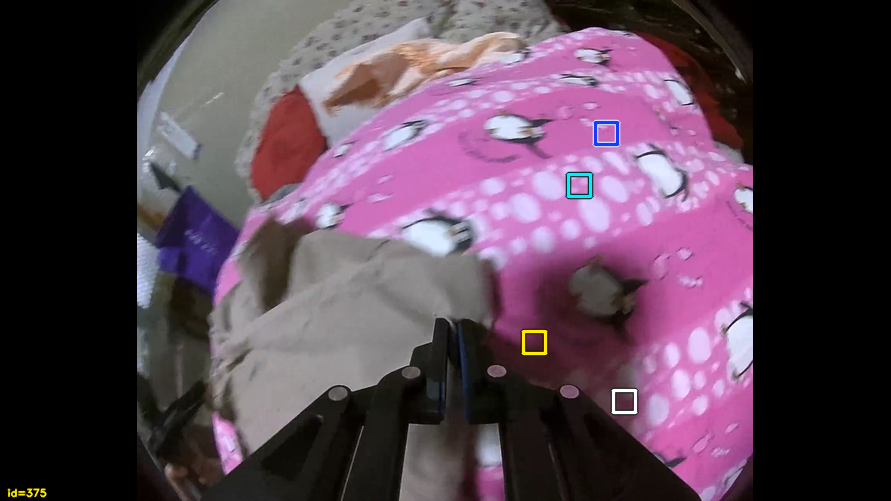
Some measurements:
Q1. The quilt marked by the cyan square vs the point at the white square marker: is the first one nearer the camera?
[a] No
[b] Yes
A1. [a] No

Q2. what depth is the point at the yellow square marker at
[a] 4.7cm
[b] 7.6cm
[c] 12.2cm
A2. [c] 12.2cm

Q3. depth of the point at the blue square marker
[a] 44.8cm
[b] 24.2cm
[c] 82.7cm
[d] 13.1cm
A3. [d] 13.1cm

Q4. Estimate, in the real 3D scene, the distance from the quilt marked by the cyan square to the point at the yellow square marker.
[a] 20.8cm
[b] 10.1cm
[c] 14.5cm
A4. [b] 10.1cm

